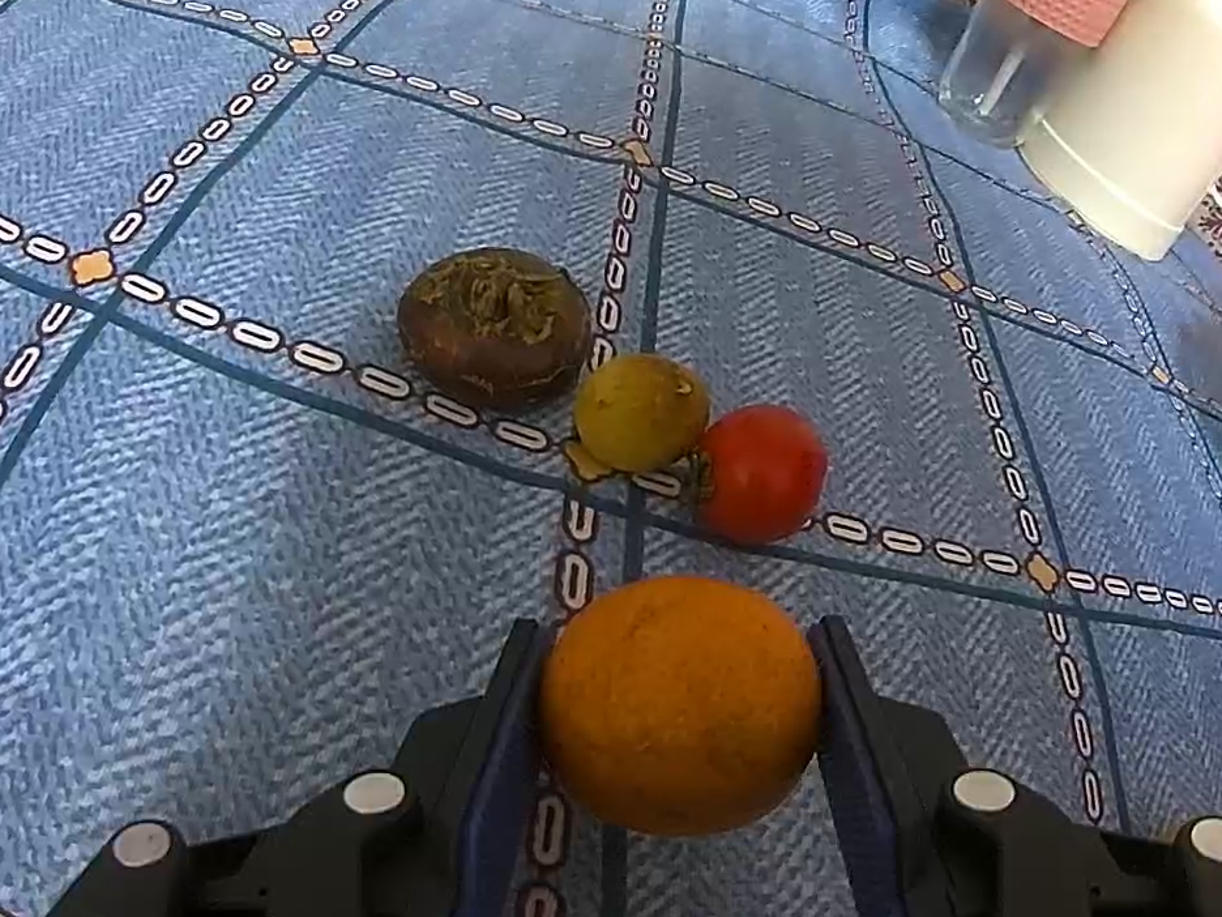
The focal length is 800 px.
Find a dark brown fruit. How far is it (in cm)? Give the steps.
Pixel: (492, 327)
Endpoints: (397, 326), (589, 326)
Apparent size = 589 - 397 = 192 px
Real size ≈ 4.1 cm
Depth = focal length · real size / apparent size = 800 · 4.1 / 192 = 17.1 cm
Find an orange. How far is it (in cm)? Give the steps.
Pixel: (682, 703)
Endpoints: (539, 706), (820, 706)
Apparent size = 820 - 539 = 281 px
Real size ≈ 3.6 cm
Depth = focal length · real size / apparent size = 800 · 3.6 / 281 = 10.2 cm
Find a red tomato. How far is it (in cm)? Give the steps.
Pixel: (763, 470)
Endpoints: (758, 545), (768, 404)
Apparent size = √((768 - 758)² + (545 - 404)²) = 141 px
Real size ≈ 2.9 cm
Depth = focal length · real size / apparent size = 800 · 2.9 / 141 = 16.5 cm
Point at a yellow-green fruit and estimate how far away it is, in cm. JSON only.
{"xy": [639, 412], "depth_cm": 16.0}
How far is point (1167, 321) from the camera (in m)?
0.36
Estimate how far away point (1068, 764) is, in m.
0.16
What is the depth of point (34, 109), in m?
0.16
